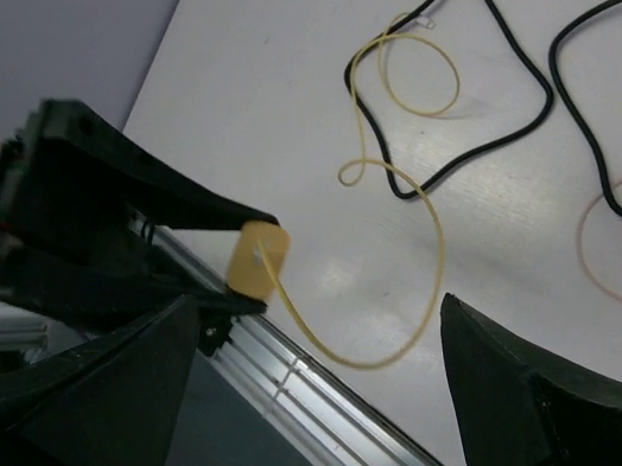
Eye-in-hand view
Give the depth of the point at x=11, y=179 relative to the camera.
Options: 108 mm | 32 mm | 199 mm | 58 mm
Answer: 199 mm
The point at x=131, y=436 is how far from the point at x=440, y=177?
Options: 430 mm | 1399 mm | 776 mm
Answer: 430 mm
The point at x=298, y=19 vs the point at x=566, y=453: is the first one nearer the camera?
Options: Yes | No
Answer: No
